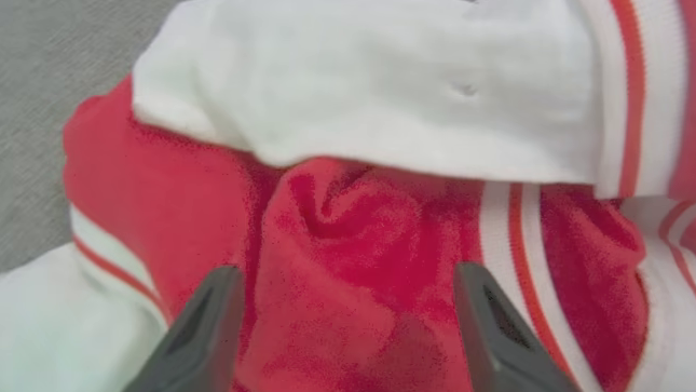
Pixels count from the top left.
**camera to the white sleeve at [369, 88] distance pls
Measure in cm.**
13.5 cm

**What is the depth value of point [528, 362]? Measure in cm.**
7.6 cm

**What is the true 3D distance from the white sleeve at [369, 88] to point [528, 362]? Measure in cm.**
8.1 cm

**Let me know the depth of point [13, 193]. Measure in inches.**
7.5 in

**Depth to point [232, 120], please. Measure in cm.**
14.3 cm

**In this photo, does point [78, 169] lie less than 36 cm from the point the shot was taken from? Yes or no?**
yes

